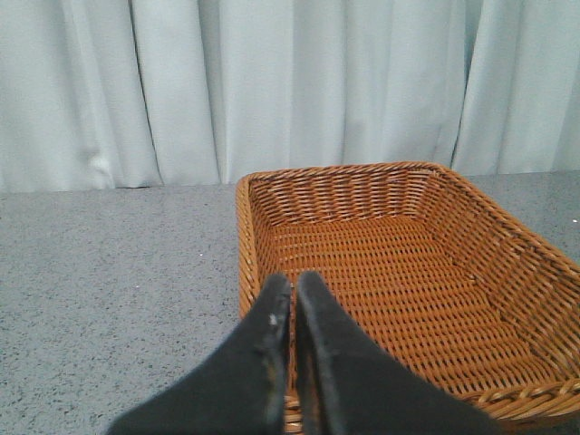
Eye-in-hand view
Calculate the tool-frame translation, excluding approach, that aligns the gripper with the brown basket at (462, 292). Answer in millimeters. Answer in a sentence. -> It's 151 mm to the right and 137 mm down.
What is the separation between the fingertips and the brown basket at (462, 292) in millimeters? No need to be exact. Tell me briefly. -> Close to 310 mm.
